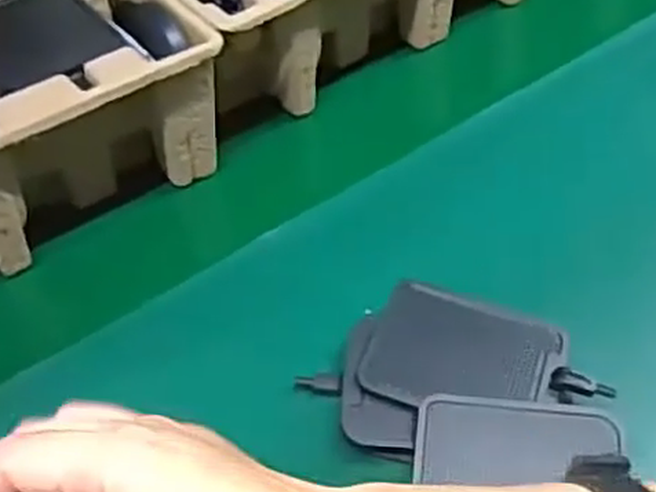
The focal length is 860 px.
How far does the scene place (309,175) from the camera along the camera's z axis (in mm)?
656

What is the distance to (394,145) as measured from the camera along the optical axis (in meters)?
0.71

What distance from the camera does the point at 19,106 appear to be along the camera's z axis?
0.47m

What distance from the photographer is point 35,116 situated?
474 millimetres

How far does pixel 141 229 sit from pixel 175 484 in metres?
0.38

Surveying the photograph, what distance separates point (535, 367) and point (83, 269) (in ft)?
1.02

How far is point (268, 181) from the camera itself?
641mm

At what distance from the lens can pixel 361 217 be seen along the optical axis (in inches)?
22.78

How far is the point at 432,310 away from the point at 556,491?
0.21 metres

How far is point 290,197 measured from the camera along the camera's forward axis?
0.65m

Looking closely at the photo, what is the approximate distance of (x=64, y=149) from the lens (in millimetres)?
539

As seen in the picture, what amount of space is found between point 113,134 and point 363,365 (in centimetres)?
22.1

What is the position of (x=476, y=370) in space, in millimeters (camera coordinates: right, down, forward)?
(78, 65, 450)

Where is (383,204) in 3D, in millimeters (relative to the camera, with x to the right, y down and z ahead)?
(39, -29, 590)

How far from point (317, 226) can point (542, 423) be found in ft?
0.67

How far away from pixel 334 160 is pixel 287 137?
4.8cm

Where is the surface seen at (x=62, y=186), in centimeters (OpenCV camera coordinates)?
(-17.2, -3.9, 55.4)

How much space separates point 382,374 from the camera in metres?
0.45
